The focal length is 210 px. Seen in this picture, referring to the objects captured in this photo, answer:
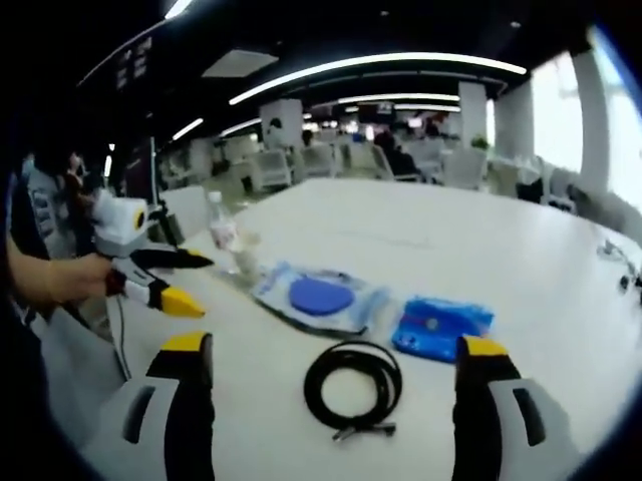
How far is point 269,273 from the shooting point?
382mm

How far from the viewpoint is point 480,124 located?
3.57m

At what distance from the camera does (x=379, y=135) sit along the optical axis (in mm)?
1843

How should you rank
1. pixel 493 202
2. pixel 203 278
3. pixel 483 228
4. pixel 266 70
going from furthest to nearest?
pixel 266 70, pixel 493 202, pixel 483 228, pixel 203 278

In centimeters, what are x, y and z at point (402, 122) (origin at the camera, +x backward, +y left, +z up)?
(-457.6, -182.4, 311.0)

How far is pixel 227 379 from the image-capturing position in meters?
0.21

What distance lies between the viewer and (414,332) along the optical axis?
25.0cm

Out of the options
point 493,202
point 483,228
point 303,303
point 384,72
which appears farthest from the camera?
point 384,72

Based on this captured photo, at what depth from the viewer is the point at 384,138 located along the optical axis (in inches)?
72.19

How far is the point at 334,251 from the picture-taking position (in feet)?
1.55

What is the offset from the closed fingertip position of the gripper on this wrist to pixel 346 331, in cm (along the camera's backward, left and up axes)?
(-13.3, -0.9, -5.7)

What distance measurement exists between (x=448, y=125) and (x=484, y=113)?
1.07 m

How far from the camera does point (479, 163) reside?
1671 millimetres

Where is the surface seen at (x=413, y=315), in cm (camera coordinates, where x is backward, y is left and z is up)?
(-25.6, -10.9, -9.3)

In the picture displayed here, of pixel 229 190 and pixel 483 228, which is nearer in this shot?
pixel 483 228

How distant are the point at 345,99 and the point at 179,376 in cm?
588.5

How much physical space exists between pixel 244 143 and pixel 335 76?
295.7cm

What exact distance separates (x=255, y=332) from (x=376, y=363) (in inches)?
7.12

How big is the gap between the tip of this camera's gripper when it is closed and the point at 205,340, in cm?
8.6

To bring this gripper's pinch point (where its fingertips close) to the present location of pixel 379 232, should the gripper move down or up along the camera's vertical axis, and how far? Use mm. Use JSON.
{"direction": "up", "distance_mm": 85}

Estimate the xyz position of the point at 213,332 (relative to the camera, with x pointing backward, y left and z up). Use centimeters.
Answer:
(-28.5, 19.0, -14.2)

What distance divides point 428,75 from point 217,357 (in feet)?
20.52

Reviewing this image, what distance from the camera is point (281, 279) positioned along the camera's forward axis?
37.5 cm

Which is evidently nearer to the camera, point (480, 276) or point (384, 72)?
point (480, 276)

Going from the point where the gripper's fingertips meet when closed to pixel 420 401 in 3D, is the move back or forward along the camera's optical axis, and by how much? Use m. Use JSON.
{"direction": "forward", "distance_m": 0.044}

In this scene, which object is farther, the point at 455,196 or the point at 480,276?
the point at 455,196

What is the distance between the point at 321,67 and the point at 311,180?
3525 millimetres
